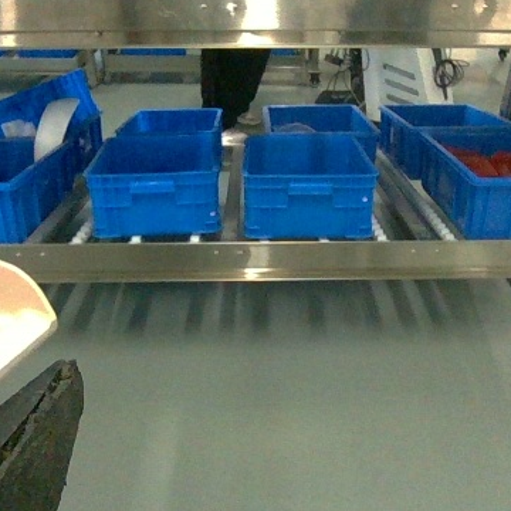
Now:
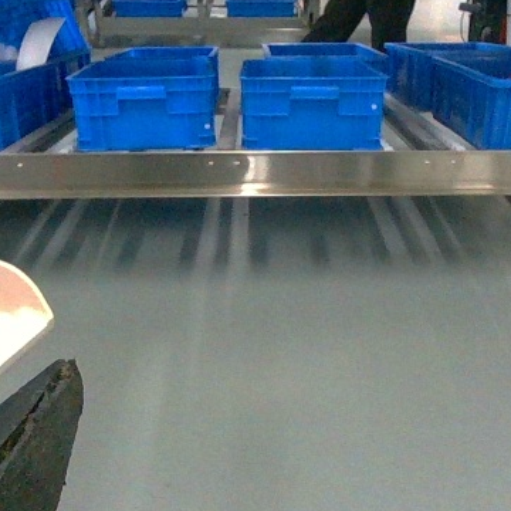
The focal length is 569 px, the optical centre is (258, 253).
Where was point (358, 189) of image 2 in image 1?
[353, 273]
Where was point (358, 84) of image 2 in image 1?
[350, 181]
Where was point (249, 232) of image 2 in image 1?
[251, 297]
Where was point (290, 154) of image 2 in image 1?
[289, 244]
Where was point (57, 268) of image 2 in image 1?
[71, 335]
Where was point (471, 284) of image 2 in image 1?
[457, 351]
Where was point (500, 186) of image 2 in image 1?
[481, 269]
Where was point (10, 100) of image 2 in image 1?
[32, 191]
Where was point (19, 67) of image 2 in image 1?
[37, 149]
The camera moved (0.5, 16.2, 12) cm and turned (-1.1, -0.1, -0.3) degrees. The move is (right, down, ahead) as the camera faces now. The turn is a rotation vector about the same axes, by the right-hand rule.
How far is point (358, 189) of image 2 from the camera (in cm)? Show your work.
Same point in image 1: (353, 273)
Lens distortion: small
With the camera's turn undone = (353, 273) rotated by (1.1, 0.1, 0.3) degrees = (354, 263)
Disparity in y = 263 − 189 = 74 px
Pixels from centre = 263 − 253 = 10 px
Depth = (focal length × move down − pixels from centre × move ahead) / disparity = (569 × 16.2 − 10 × 12) / 74 = (9217.8 − 120) / 74 = 9097.8 / 74 = 122.9 cm
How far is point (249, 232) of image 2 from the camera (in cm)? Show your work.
Same point in image 1: (251, 297)
Lens distortion: small
With the camera's turn undone = (251, 297) rotated by (1.1, 0.1, 0.3) degrees = (252, 286)
Disparity in y = 286 − 232 = 54 px
Pixels from centre = 286 − 253 = 33 px
Depth = (focal length × move down − pixels from centre × move ahead) / disparity = (569 × 16.2 − 33 × 12) / 54 = (9217.8 − 396) / 54 = 8821.8 / 54 = 163.4 cm
